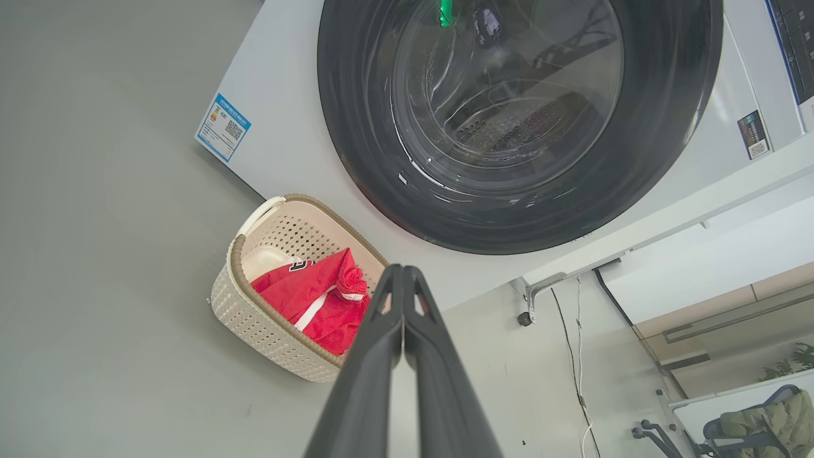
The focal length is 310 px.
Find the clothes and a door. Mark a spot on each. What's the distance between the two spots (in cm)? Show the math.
Clothes: pixel (317, 298), depth ≈ 47.9 cm
Door: pixel (521, 210), depth ≈ 46.3 cm
Difference in the image plane ≈ 33.6 cm
Depth difference = 47.9 - 46.3 = 1.6 cm
Distance = √(difference in the image plane² + depth difference²) = √(33.6² + 1.6²) = 33.6 cm
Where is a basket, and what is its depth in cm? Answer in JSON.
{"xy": [266, 325], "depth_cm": 38.8}
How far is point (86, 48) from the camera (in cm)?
48.6
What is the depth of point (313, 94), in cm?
44.9
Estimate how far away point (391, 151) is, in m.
0.457
